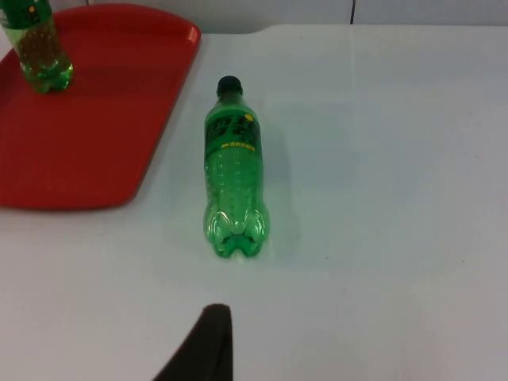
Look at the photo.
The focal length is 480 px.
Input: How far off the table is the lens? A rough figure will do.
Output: It's 39 centimetres up.
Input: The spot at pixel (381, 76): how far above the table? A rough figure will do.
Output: Its height is 0 centimetres.
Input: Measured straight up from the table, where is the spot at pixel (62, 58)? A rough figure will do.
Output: It's 4 centimetres up.
